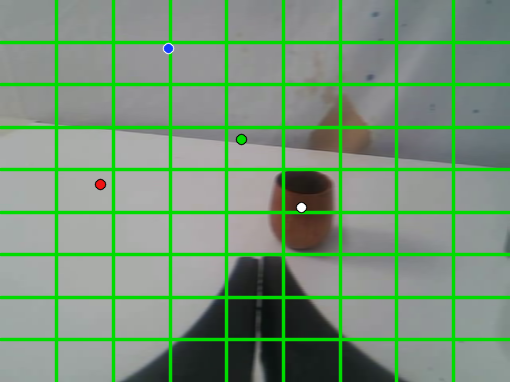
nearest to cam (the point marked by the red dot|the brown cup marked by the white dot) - The brown cup marked by the white dot.
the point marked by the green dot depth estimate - 79.1 centimetres.
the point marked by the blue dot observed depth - 72.8 centimetres.
